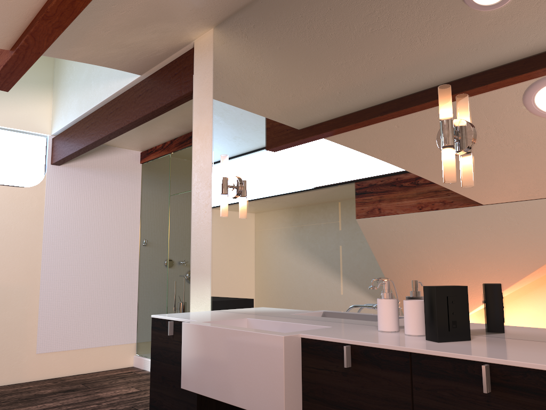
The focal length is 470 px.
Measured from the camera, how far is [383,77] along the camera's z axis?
6.17 ft

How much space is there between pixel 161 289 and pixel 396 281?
12.4ft

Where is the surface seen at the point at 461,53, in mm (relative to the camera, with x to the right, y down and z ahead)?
(656, -592, 1644)

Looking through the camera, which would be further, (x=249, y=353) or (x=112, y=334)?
(x=112, y=334)

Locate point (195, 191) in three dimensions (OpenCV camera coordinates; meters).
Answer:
(-0.46, -0.19, 2.83)

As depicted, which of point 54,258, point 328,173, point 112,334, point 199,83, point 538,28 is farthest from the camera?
point 112,334

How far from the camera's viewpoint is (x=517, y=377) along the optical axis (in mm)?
1084

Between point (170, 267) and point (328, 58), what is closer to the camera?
point (328, 58)

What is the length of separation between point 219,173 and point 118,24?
895 millimetres

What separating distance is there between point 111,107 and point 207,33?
4.60ft

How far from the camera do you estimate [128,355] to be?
5386 millimetres

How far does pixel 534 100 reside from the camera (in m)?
1.45

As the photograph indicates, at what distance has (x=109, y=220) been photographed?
5343 mm

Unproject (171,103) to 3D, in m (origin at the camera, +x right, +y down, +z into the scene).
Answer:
(-0.69, -0.82, 3.22)

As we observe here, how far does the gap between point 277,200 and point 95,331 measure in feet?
12.2

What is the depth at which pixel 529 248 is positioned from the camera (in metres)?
1.41

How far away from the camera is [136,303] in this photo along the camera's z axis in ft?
18.0

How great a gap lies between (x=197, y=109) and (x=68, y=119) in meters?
2.36

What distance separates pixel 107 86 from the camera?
157 inches

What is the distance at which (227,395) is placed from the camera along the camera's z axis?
5.71 feet

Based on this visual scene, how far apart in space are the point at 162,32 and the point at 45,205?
9.71 feet

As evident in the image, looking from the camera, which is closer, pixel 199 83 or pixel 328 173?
pixel 328 173

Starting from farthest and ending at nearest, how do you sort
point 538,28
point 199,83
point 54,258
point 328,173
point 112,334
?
point 112,334 > point 54,258 > point 199,83 > point 328,173 > point 538,28
